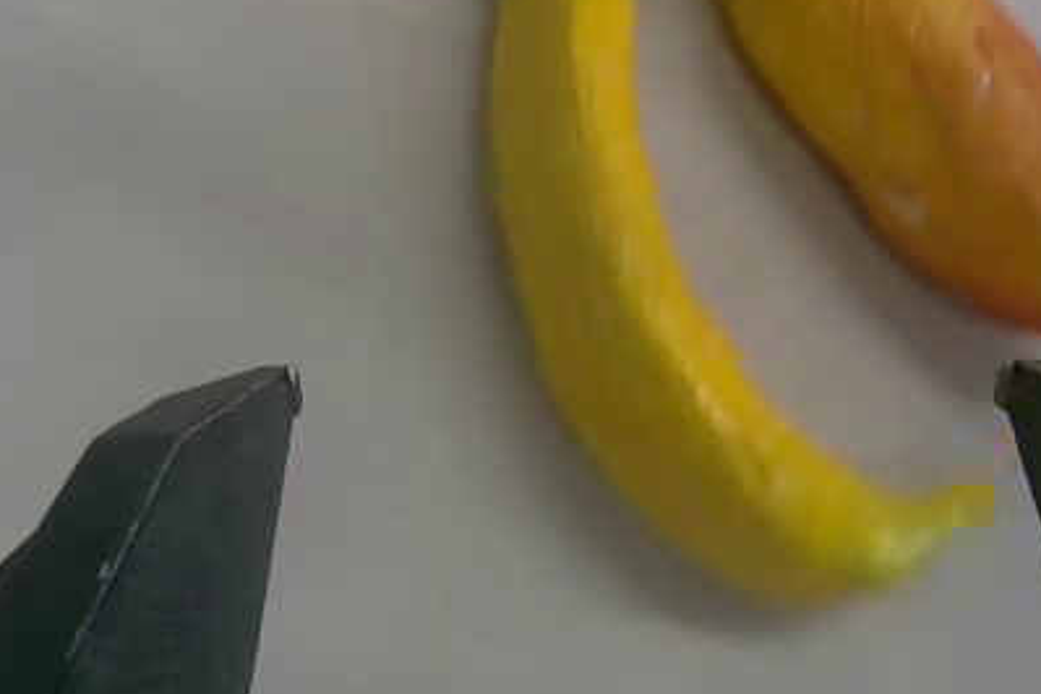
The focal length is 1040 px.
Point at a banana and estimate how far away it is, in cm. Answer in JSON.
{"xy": [791, 528], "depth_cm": 16.1}
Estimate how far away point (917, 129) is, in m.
0.203
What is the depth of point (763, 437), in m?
0.161
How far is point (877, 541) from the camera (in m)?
0.165
